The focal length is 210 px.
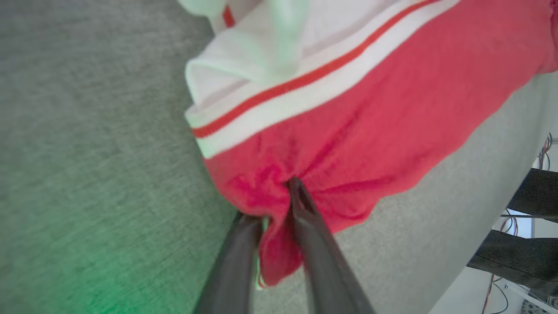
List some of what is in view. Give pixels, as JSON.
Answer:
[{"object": "garment", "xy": [348, 131]}]

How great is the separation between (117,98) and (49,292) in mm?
76

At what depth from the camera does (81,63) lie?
0.071 meters

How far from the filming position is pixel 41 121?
0.068 m

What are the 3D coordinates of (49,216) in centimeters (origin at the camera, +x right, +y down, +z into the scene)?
(-7.9, 2.3, 7.1)

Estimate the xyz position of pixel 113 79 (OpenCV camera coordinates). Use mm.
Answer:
(-58, -24, 74)

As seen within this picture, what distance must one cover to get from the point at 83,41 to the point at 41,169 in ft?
0.150

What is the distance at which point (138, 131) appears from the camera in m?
0.078

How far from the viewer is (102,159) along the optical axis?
0.247ft

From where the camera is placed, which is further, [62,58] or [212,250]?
[212,250]

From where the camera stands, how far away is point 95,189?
75 mm

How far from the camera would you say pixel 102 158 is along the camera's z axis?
0.247 feet

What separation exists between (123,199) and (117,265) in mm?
26

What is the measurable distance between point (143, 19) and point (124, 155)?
50 mm

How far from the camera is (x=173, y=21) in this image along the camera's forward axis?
79 millimetres

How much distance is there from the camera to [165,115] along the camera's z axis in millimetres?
80
